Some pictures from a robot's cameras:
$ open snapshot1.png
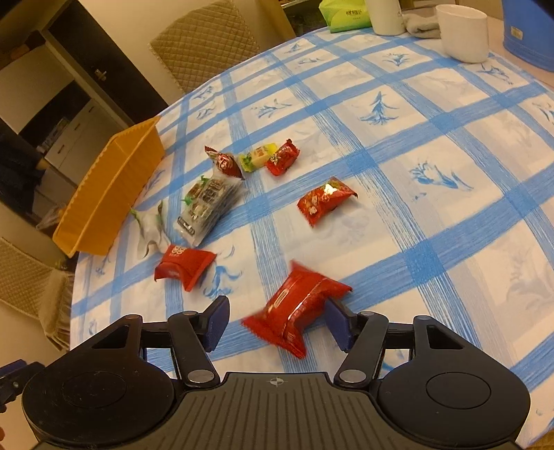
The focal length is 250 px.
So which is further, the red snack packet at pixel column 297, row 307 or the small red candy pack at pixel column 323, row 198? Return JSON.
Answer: {"result": "small red candy pack"}
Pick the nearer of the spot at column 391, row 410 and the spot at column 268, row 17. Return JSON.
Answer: {"result": "spot at column 391, row 410"}
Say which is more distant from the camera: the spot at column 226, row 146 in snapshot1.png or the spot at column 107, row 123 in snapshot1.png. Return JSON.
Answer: {"result": "spot at column 107, row 123 in snapshot1.png"}
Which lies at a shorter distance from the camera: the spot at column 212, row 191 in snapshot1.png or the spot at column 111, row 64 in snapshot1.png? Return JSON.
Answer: {"result": "spot at column 212, row 191 in snapshot1.png"}
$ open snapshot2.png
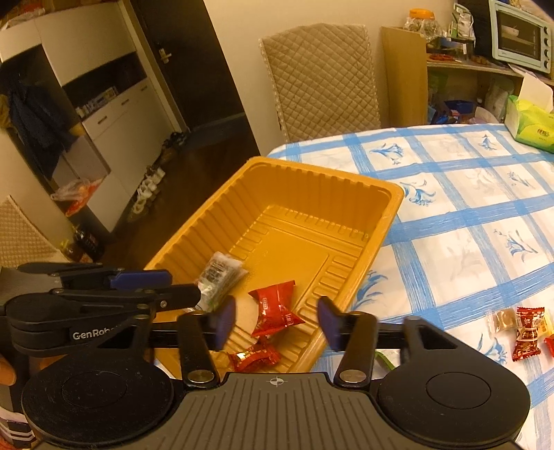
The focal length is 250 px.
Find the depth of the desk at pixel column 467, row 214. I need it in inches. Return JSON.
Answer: {"result_in": 10.9}
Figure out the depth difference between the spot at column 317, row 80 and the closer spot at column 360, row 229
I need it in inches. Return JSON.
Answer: {"result_in": 22.7}
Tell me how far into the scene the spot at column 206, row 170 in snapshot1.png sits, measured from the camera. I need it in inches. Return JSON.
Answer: {"result_in": 13.2}
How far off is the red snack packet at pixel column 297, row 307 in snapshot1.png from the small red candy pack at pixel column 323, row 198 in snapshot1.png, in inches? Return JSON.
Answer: {"result_in": 3.6}
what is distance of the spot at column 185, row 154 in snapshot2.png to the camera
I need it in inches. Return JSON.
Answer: {"result_in": 96.0}
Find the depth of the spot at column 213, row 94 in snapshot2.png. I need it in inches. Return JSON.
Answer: {"result_in": 99.2}
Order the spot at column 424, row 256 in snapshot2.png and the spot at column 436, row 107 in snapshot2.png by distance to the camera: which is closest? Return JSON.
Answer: {"result": "spot at column 424, row 256 in snapshot2.png"}
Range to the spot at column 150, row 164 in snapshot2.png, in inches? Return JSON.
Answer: {"result_in": 88.8}
